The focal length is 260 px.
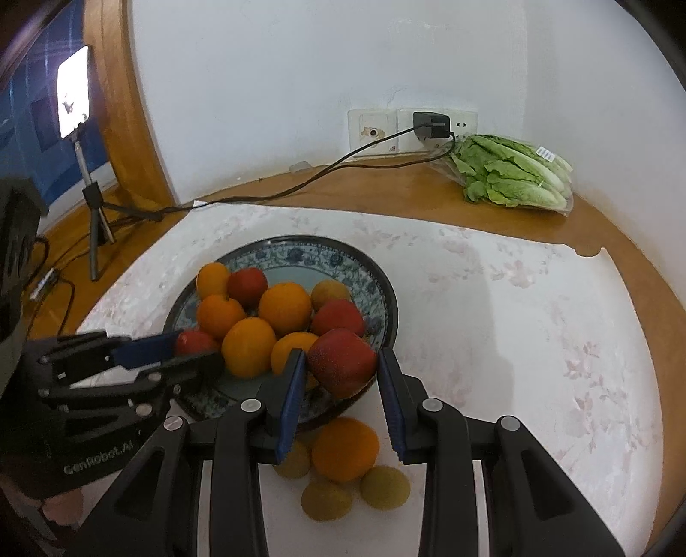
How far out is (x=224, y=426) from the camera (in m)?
0.07

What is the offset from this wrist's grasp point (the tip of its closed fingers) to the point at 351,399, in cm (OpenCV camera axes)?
(0.3, 2.2, 0.1)

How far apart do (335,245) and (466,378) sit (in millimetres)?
148

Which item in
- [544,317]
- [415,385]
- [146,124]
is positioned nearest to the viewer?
[415,385]

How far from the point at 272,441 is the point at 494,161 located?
396mm

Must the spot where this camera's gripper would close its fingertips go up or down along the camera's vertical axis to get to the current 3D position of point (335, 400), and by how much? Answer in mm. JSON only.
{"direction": "down", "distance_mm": 24}

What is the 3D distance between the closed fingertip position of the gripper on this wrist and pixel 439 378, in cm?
6.7

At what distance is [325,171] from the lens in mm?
336

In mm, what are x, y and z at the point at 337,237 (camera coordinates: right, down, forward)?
(-6, -52, 268)

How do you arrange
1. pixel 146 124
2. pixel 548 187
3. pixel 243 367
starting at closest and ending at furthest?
1. pixel 243 367
2. pixel 548 187
3. pixel 146 124

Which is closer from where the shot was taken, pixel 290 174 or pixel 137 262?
pixel 137 262

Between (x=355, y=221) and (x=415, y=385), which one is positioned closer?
(x=415, y=385)

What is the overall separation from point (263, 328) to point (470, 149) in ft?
1.20

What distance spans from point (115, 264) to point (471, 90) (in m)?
0.70

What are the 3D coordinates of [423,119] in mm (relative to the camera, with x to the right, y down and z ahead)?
(135, -283, 362)

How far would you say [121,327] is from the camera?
0.20 m

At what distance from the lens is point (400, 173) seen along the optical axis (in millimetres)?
379

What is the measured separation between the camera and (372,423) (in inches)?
5.40

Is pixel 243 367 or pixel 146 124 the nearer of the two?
pixel 243 367

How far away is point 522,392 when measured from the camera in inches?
5.22

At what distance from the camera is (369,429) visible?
11.2 cm

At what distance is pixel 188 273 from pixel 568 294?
378 mm

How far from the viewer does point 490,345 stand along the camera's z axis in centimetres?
16.2

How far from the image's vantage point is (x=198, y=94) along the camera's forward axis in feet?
0.94

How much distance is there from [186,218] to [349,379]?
0.37 metres

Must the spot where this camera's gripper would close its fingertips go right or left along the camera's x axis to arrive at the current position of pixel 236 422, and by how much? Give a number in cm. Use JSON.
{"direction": "left", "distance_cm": 3.3}

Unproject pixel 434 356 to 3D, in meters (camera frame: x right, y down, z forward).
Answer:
(0.060, 0.045, 0.163)
